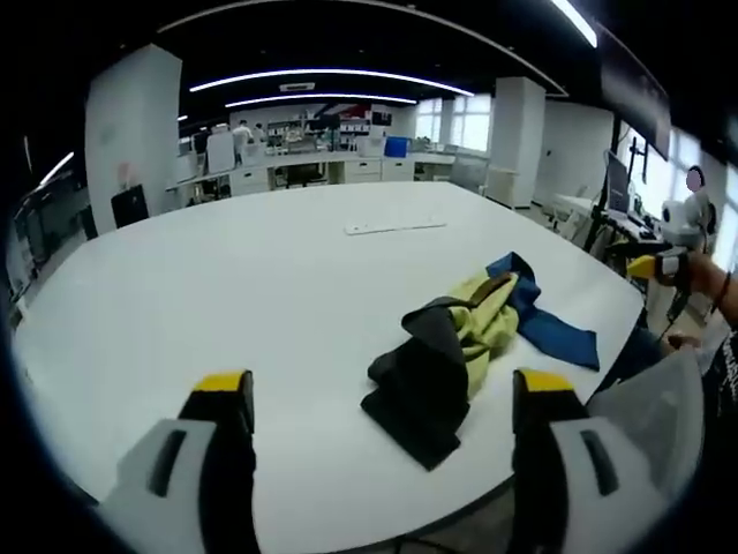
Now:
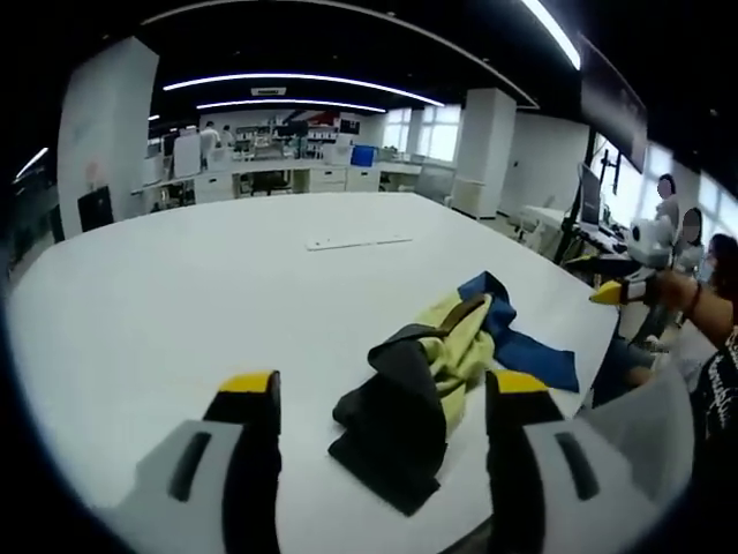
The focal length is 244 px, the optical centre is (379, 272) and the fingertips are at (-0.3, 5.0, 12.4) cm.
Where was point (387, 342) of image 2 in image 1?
[420, 309]
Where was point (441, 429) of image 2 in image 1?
[464, 389]
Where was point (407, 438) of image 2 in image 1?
[433, 394]
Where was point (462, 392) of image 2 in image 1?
[486, 360]
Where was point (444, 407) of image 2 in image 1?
[468, 370]
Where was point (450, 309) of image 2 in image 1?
[478, 285]
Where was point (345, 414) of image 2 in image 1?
[380, 372]
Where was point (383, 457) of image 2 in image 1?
[410, 411]
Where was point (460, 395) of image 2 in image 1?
[484, 361]
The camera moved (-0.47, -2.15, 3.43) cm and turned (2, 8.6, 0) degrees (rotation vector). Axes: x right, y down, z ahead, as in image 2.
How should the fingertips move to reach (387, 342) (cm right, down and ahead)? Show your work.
Match in image 1: (420, 309)
Lens distortion: small
Corrected for the turn = (420, 309) rotated by (-2, -8.6, 0) degrees = (383, 317)
Parallax in y = 317 − 342 = -25 px
Pixels from centre = 317 − 272 = 45 px
Depth = (focal length × move down − pixels from centre × move ahead) ÷ parallax = (244 × (-2.15) − 45 × 3.43) ÷ (-25) = (-524.6 − 154.35) ÷ (-25) = -678.95 ÷ (-25) = 27.2 cm
Right of the camera ≈ 0.9 cm
Down from the camera ≈ 8.1 cm
From the fingertips = (right, down, depth) − fingertips = (0.9, 8.1, 27.2) − (-0.3, 5.0, 12.4) = (1.2, 3.1, 14.8) cm
If I closed now, would that point be between the fingertips? no
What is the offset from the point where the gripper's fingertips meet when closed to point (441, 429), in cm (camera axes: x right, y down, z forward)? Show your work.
Match in image 1: (464, 389)
Lens distortion: too large to triangulate
Depth ≈ 17.8 cm
Right of the camera ≈ 5.4 cm
Down from the camera ≈ 13.9 cm
From the fingertips = (right, down, depth) − fingertips = (5.4, 13.9, 17.8) − (-0.3, 5.0, 12.4) = (5.7, 8.9, 5.4) cm
If I closed now, would that point be between the fingertips? no
